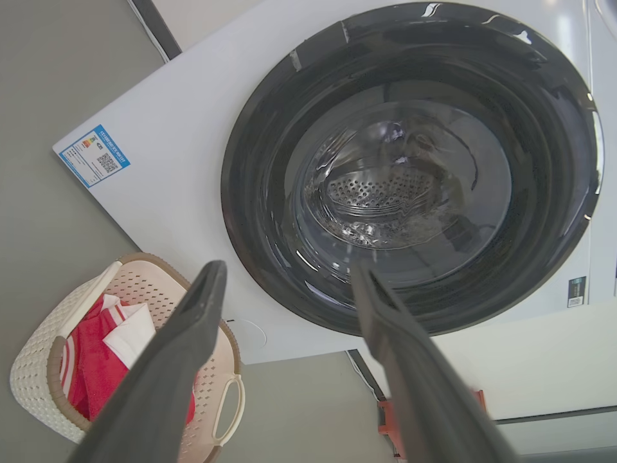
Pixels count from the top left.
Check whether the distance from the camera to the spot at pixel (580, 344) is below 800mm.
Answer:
no
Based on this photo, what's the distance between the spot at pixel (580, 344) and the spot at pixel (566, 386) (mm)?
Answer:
I'd say 362mm.
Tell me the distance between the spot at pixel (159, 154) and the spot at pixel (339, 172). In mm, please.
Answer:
About 287mm, straight-line.
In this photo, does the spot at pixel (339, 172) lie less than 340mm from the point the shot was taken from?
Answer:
no
